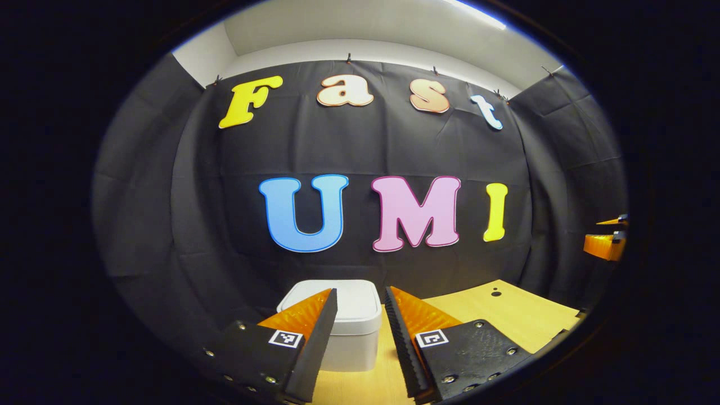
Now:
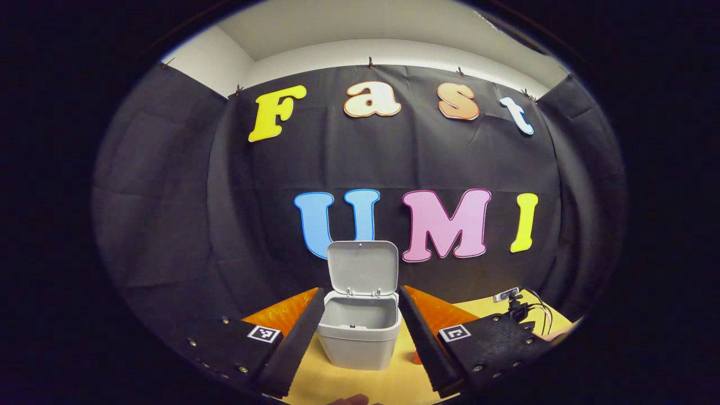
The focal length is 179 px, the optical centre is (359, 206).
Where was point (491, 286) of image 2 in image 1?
[468, 277]
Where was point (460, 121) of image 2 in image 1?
[431, 114]
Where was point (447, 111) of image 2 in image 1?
[418, 103]
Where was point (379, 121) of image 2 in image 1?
[351, 110]
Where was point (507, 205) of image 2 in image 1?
[477, 193]
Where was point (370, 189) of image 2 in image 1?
[338, 174]
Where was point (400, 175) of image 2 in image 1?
[370, 162]
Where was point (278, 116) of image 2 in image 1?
[251, 103]
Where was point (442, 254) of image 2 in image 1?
[414, 243]
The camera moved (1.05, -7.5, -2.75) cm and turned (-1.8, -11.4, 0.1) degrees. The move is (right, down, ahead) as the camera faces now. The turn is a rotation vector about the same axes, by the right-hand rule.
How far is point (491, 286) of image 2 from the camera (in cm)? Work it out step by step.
In image 1: (468, 277)
Lens distortion: too large to triangulate
Depth ≈ 60.5 cm
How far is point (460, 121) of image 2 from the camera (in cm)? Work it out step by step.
In image 1: (431, 114)
Lens distortion: too large to triangulate
Depth ≈ 58.4 cm
